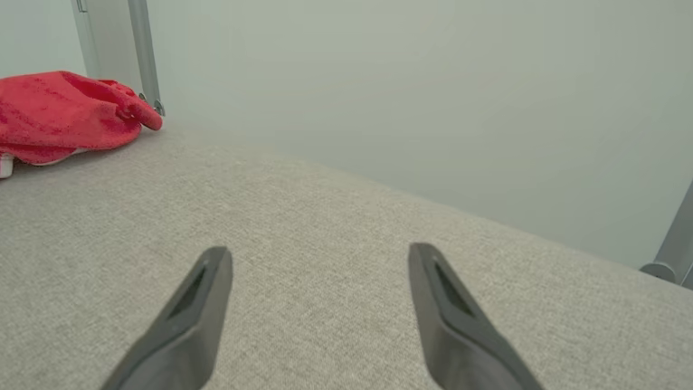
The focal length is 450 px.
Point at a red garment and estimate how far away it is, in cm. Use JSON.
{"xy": [44, 117], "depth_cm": 33.6}
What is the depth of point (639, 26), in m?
0.428
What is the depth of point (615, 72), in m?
0.454
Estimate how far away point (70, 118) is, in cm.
34.6
